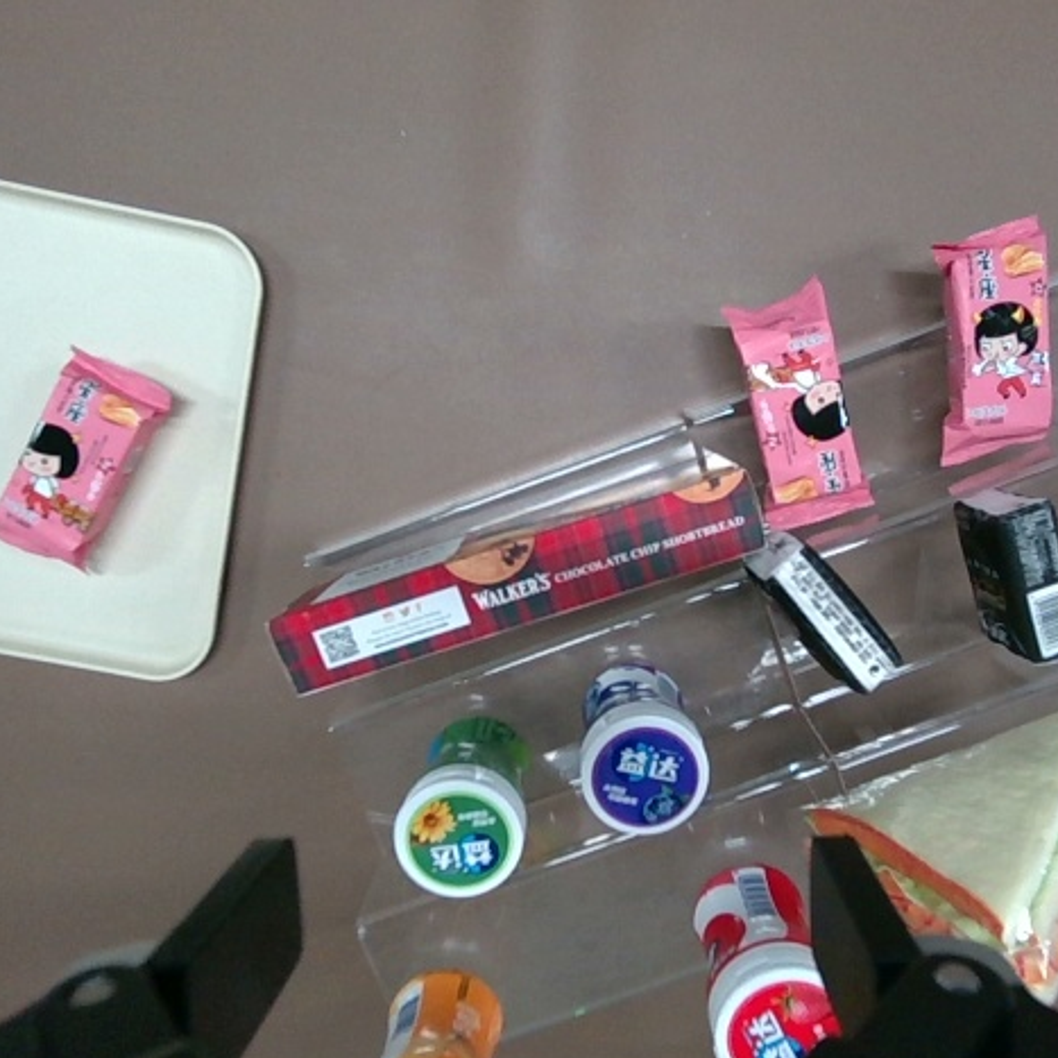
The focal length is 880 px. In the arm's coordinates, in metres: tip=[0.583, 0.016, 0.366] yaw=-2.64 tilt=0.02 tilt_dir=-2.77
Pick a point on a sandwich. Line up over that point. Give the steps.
Sandwich: pixel (993, 839)
Going straight down, the gripper lands at: (587, 585)
Error right in the picture: about 0.150 m
Error up in the picture: about -0.080 m
Picture right, in the arm's axes = (cos(yaw), sin(yaw)) = (cos(-2.64), sin(-2.64)) = (-0.877, -0.481)
Picture up, in the arm's axes = (-sin(yaw), cos(yaw)) = (0.481, -0.877)
Move = error right * picture right + error up * picture up = 0.150 * (-0.877, -0.481) + (-0.080) * (0.481, -0.877) = (-0.170, -0.002) m
New position = tip + move = (0.583, 0.016) + (-0.170, -0.002) = (0.413, 0.014) m
Distance to move = sqrt((-0.170)^2 + (-0.002)^2) = 0.170 m
Lined up before the move (within 0.02 m)? 0.170 >= 0.02, so no
